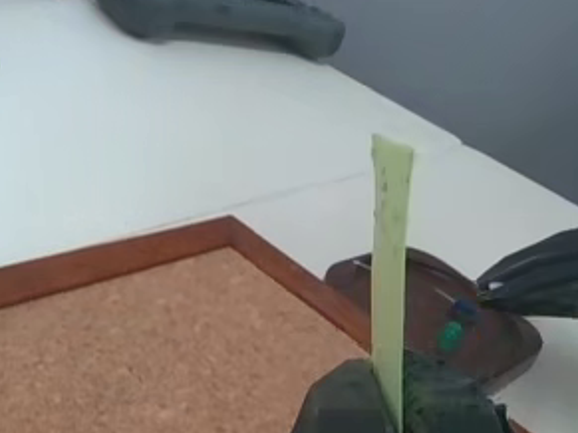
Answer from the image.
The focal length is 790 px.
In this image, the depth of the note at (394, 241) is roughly 9 cm.
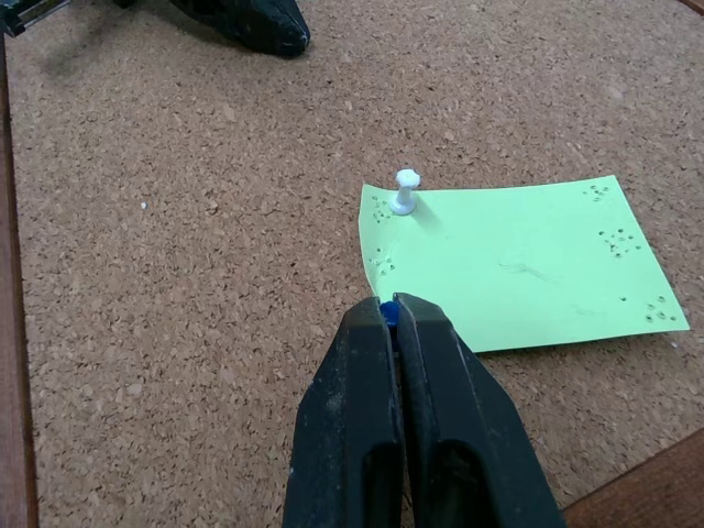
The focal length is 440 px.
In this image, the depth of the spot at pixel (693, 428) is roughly 10 cm.
